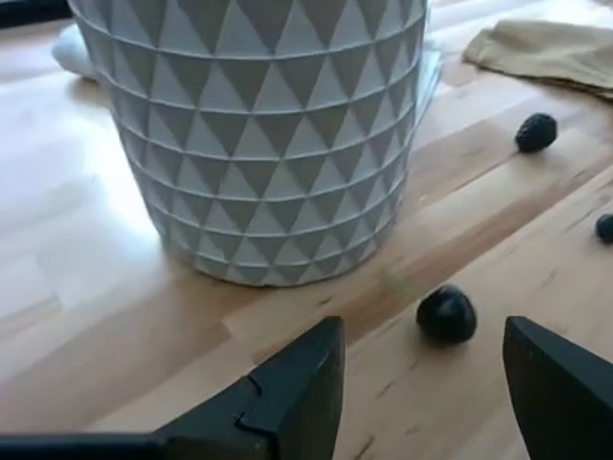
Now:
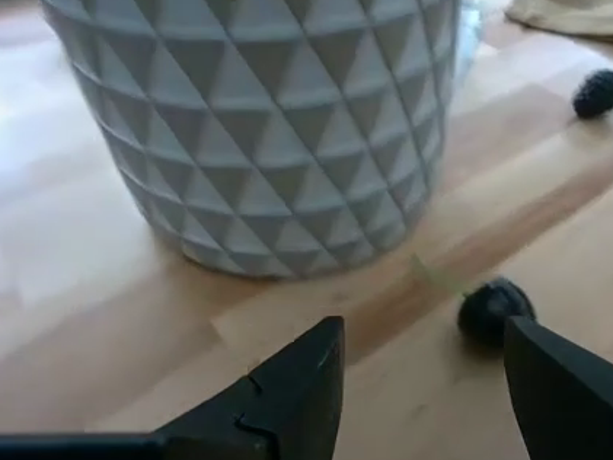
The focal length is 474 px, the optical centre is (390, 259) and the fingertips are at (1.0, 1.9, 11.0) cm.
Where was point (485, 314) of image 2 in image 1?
[437, 315]
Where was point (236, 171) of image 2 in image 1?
[247, 204]
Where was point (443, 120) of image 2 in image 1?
[407, 155]
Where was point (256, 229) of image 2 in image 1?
[259, 247]
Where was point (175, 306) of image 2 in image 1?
[188, 311]
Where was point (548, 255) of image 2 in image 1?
[490, 268]
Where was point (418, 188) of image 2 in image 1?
[387, 214]
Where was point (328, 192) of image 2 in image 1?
[317, 219]
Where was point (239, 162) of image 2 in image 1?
[250, 197]
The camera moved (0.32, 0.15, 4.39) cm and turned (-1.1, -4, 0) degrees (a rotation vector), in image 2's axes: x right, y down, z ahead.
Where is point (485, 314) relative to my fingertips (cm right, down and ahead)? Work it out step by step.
In image 1: (437, 315)
Lens distortion: small
Without the rotation = (437, 315) rotated by (1.1, 4, 0) degrees = (471, 306)
Shift in x = 471 - 485 = -14 px
Pixels from centre = 471 - 390 = 81 px
Depth = (focal length * move right - pixels from centre * move ahead) / shift = (474 * 0.32 - 81 * 4.39) / (-14) = (151.68 - 355.59) / (-14) = -203.91 / (-14) = 14.6 cm
Right of the camera = (x - centre x) * depth / focal length = (485 - 390) * 14.6 / 474 = 2.9 cm
Down from the camera = (y - centre y) * depth / focal length = (314 - 259) * 14.6 / 474 = 1.7 cm
Offset = (right, down, depth) - fingertips = (2.9, 1.7, 14.6) - (1.0, 1.9, 11.0) = (1.9, -0.2, 3.6) cm
Between the fingers? no
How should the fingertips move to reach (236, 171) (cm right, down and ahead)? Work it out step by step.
In image 1: (247, 204)
Lens distortion: small
Without the rotation = (247, 204) rotated by (1.1, 4, 0) degrees = (282, 196)
Shift in x = 282 - 236 = 46 px
Pixels from centre = 282 - 390 = -108 px
Depth = (focal length * move right - pixels from centre * move ahead) / shift = (474 * 0.32 - (-108) * 4.39) / 46 = (151.68 - (-474.12)) / 46 = 625.8 / 46 = 13.6 cm
Right of the camera = (x - centre x) * depth / focal length = (236 - 390) * 13.6 / 474 = -4.4 cm
Down from the camera = (y - centre y) * depth / focal length = (171 - 259) * 13.6 / 474 = -2.5 cm
Offset = (right, down, depth) - fingertips = (-4.4, -2.5, 13.6) - (1.0, 1.9, 11.0) = (-5.4, -4.4, 2.6) cm
Between the fingers? no
